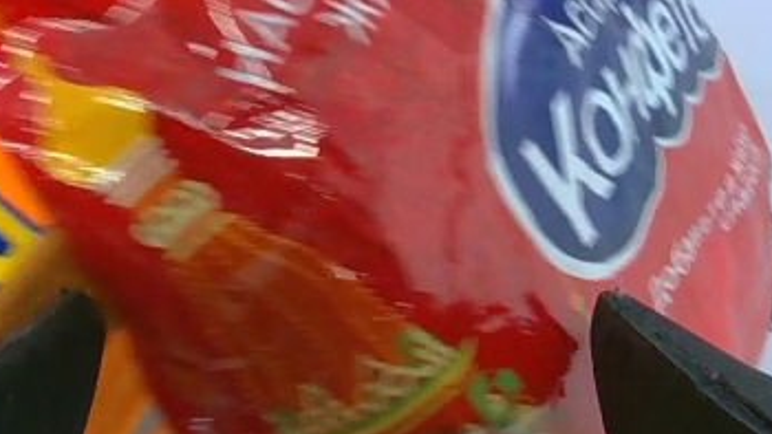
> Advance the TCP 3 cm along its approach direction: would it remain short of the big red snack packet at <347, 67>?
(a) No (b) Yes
a
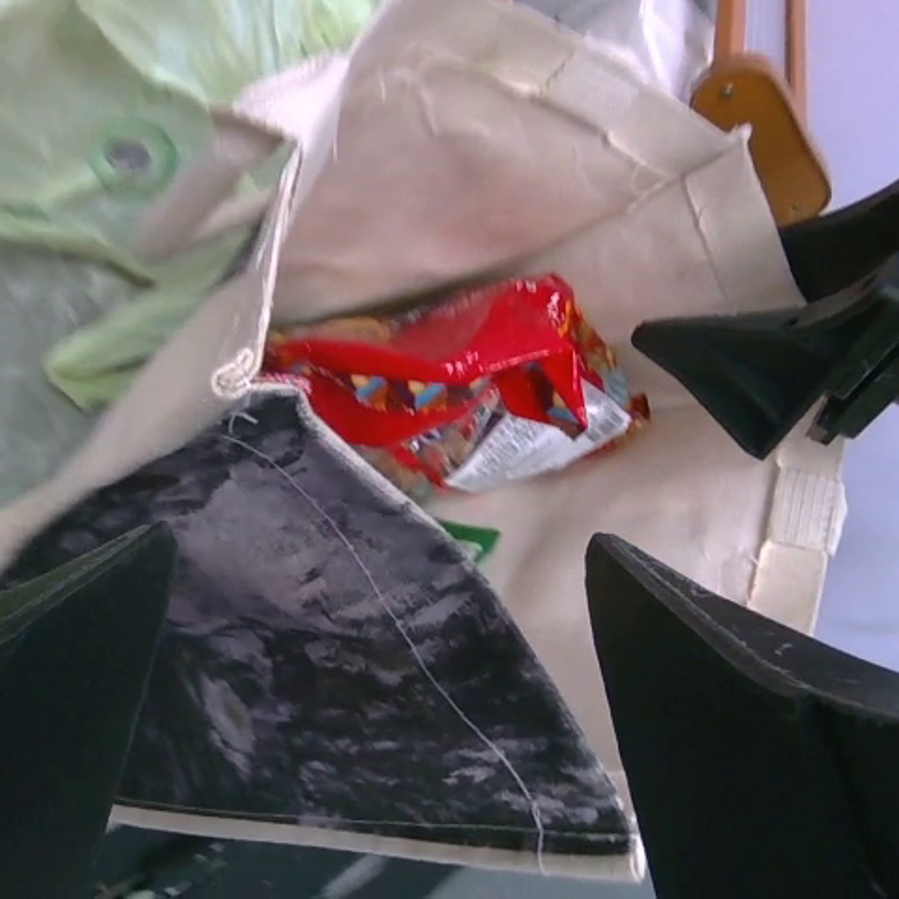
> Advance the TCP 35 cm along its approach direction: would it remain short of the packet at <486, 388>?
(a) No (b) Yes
a
